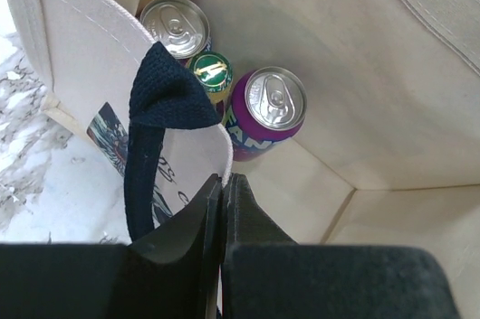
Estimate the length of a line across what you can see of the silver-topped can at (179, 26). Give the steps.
Actual size ≈ 5.4 cm
Edge pixels: (153, 0), (203, 50)
Apparent size = √((203 − 153)² + (50 − 0)²) = 71 px
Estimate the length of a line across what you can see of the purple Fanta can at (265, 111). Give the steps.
Actual size ≈ 6.1 cm
Edge pixels: (254, 71), (274, 143)
Apparent size = √((274 − 254)² + (143 − 71)²) = 75 px
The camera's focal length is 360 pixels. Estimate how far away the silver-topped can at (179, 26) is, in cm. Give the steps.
Depth = focal length × actual size ÷ apparent size = 360 × 5.4 ÷ 71 = 27.4 cm
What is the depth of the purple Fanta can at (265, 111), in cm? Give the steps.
Depth = focal length × actual size ÷ apparent size = 360 × 6.1 ÷ 75 = 29.3 cm
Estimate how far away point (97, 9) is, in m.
0.139
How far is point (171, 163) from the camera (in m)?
0.170
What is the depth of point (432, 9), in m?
0.204
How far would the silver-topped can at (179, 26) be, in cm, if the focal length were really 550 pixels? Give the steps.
Depth = focal length × actual size ÷ apparent size = 550 × 5.4 ÷ 71 = 41.8 cm
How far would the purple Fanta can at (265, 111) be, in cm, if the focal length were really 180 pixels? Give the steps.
Depth = focal length × actual size ÷ apparent size = 180 × 6.1 ÷ 75 = 14.6 cm
